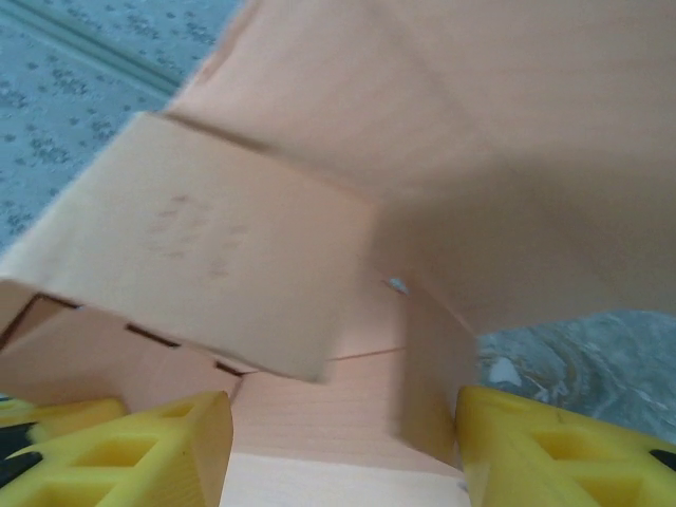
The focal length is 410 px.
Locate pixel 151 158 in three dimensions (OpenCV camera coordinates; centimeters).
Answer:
(-3.1, -1.5, 6.7)

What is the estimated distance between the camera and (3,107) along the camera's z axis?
0.563 m

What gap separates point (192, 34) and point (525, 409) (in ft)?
2.272

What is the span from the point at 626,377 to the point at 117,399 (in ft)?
0.854

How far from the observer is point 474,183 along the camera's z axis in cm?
7.3

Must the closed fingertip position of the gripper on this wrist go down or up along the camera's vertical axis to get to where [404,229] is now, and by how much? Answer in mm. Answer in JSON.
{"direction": "up", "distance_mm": 41}

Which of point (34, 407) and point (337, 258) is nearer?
point (337, 258)

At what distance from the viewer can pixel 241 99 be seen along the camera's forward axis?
67 mm

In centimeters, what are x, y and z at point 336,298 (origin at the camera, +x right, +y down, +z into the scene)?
(0.0, 0.7, 6.2)

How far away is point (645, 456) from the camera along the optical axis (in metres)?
0.061

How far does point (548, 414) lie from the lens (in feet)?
0.246

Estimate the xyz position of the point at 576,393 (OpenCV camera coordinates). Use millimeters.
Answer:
(140, 83, 242)

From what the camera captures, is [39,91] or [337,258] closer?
[337,258]

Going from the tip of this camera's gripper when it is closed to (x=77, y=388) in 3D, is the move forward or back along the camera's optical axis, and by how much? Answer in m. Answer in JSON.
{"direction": "forward", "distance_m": 0.075}

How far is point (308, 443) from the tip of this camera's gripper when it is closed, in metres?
0.063

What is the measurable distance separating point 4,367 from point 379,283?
0.488 ft

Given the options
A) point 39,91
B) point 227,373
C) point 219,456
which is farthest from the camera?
point 39,91

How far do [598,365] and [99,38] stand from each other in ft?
2.512

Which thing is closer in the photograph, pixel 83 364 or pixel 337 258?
pixel 337 258

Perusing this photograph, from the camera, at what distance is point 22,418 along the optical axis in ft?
0.510

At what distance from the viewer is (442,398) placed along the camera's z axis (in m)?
0.100

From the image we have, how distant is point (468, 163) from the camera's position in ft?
0.228

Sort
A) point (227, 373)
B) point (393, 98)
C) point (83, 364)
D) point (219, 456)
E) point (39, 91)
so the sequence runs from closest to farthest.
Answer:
point (393, 98)
point (219, 456)
point (83, 364)
point (227, 373)
point (39, 91)

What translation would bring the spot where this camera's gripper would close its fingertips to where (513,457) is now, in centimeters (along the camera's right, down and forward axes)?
(2.6, -0.3, -2.9)

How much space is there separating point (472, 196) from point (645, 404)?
21.8cm

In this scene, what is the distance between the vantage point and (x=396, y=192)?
0.258 feet

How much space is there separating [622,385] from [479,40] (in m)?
0.245
